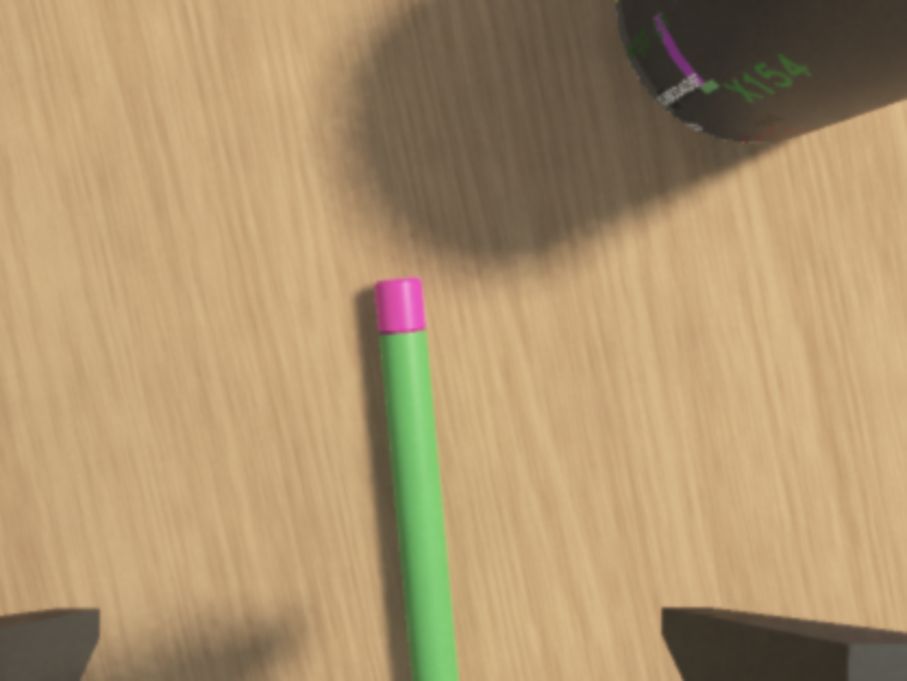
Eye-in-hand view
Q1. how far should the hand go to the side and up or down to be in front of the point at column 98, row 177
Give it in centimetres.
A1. 7.2 cm left, 7.9 cm up

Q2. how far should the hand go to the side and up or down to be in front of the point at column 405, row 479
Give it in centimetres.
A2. 0.6 cm right, 0.2 cm up

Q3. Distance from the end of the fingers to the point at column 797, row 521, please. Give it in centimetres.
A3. 14.9 cm

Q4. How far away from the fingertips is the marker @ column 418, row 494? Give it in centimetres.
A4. 8.1 cm

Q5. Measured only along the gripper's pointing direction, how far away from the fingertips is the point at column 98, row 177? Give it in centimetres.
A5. 9.1 cm

